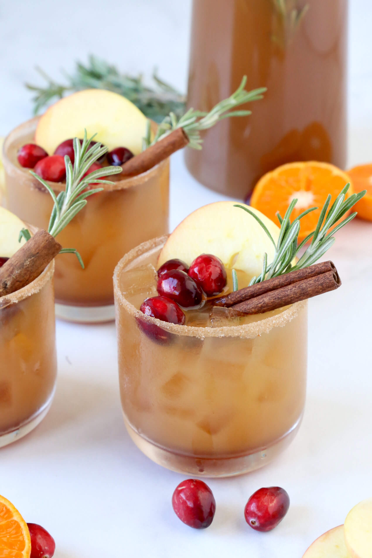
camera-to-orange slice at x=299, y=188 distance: 61.8 cm
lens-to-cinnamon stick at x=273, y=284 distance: 42.8 cm
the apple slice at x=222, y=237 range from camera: 45.7 cm
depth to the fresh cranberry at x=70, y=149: 51.9 cm
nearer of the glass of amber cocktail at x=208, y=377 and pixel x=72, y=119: the glass of amber cocktail at x=208, y=377
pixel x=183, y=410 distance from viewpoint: 43.2 cm
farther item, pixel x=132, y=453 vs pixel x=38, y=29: pixel x=38, y=29
